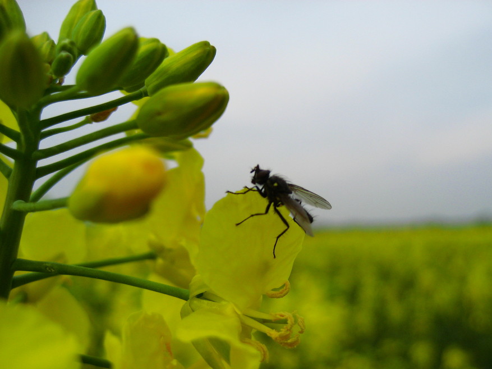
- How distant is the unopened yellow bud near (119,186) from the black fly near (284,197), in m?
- 0.03 metres
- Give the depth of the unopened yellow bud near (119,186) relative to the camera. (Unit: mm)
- 48 millimetres
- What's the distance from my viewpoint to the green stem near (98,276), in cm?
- 6 centimetres
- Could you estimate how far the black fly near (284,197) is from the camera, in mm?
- 74 millimetres
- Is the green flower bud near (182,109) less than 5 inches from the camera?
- yes
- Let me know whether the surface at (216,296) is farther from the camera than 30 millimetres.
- yes
